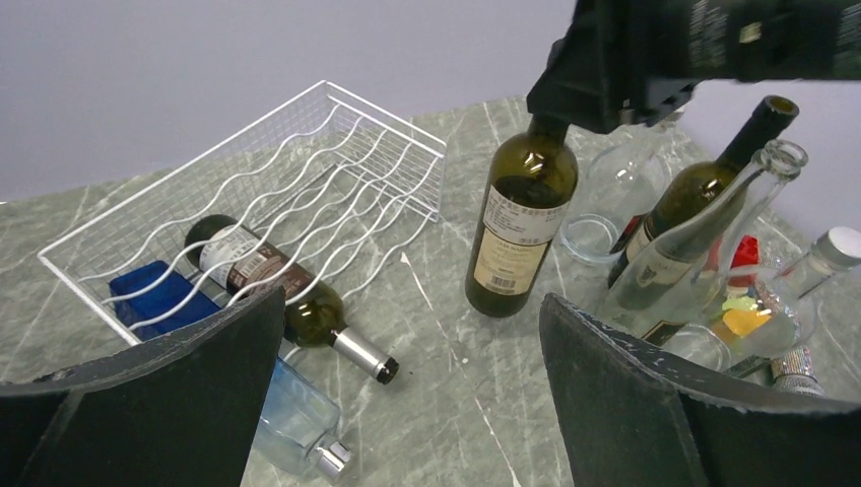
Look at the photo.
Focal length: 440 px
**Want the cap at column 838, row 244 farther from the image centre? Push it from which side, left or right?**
left

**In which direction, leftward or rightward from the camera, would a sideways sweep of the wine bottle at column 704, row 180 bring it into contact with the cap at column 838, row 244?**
rightward

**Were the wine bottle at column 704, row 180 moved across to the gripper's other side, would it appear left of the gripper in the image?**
yes

